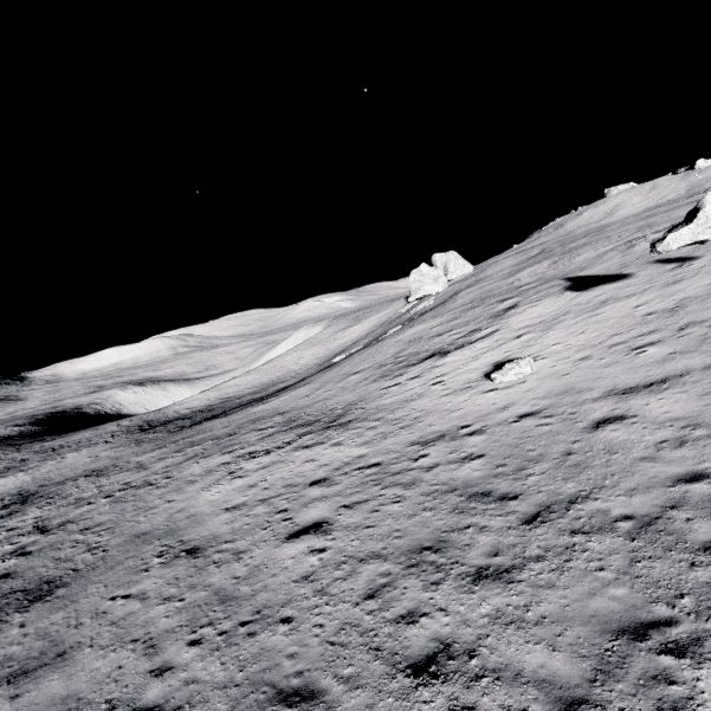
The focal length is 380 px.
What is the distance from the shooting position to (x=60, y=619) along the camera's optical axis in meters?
11.8

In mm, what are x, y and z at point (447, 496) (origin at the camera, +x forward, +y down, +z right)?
(11166, 4105, 2678)

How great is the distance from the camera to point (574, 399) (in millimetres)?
13566

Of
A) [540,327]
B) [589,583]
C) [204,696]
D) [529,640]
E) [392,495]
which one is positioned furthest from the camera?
[540,327]

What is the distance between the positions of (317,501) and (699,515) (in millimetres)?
10342

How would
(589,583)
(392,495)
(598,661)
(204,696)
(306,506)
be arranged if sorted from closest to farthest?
(598,661) < (589,583) < (204,696) < (392,495) < (306,506)

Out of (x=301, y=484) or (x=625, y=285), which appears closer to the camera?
(x=301, y=484)

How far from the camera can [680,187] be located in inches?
3090

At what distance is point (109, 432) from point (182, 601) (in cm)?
5626

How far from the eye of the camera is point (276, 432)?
953 inches

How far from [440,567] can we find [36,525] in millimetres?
24998

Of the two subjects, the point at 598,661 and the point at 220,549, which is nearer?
the point at 598,661

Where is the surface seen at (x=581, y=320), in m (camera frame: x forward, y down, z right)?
(20.23, -1.87, 11.95)

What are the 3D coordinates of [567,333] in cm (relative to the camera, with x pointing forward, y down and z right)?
(1946, -114, 1077)

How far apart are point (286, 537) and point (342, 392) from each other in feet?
50.1

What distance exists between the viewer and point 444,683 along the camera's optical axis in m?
6.34

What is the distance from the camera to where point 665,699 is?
17.0 ft

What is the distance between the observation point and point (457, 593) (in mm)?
7896

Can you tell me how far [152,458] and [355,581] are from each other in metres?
26.9

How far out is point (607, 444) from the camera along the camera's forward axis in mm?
10663

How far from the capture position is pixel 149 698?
7.95 metres

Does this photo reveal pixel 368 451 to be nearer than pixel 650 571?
No

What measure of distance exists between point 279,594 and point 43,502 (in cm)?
2732
